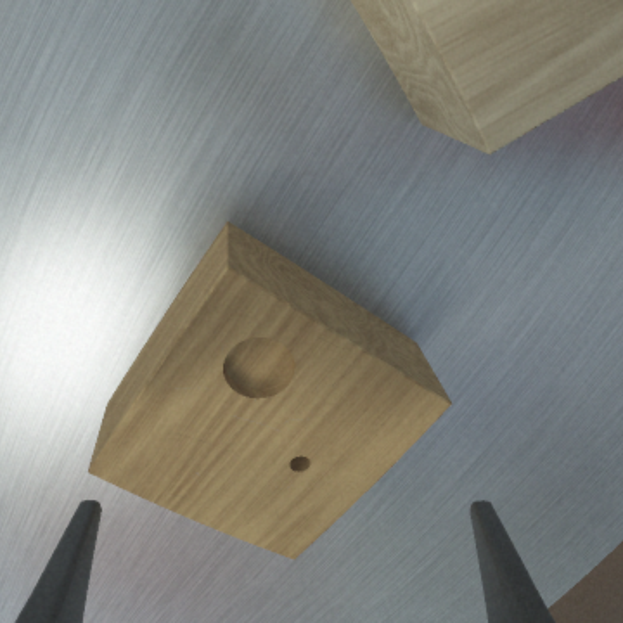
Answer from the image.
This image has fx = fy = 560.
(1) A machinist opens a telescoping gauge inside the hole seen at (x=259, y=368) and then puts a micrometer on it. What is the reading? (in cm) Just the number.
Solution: 1.8
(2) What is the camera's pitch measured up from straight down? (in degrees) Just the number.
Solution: 27
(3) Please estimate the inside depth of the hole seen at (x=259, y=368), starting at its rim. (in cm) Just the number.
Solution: 0.5
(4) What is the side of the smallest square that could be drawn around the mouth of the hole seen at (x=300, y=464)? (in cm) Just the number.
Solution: 0.6
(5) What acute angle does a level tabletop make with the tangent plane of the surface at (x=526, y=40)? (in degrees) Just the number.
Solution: 0
